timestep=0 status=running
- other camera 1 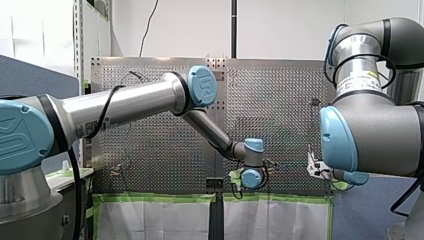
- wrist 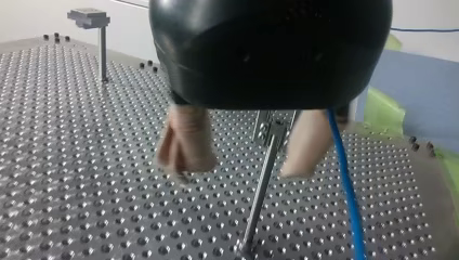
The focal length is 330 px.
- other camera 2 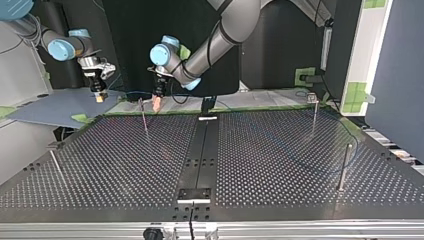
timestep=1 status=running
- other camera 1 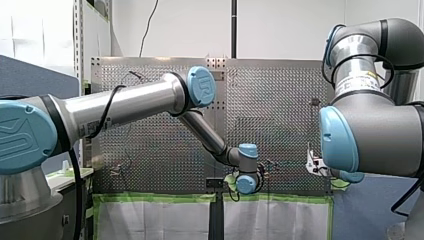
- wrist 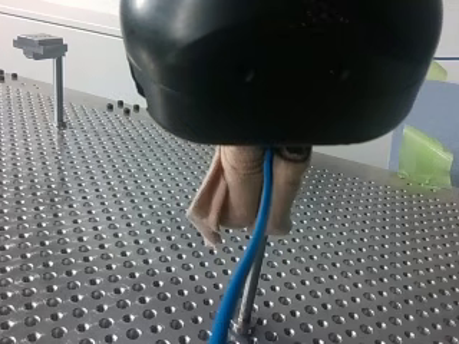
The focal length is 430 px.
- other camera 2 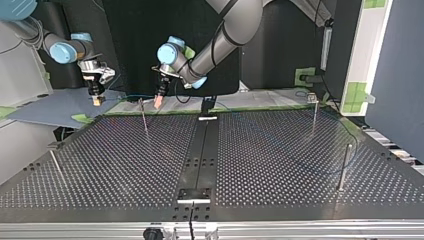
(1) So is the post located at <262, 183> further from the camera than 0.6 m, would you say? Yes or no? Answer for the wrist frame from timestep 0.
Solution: No
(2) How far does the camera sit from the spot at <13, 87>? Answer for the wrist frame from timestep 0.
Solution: 0.483 m
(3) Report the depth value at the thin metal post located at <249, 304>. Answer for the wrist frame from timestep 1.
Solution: 0.277 m
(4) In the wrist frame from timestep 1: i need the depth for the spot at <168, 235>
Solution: 0.381 m
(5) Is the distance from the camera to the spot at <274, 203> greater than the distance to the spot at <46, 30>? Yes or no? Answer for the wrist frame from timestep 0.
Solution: No
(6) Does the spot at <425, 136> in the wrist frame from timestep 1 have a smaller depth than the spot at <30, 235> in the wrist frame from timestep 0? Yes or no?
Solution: No
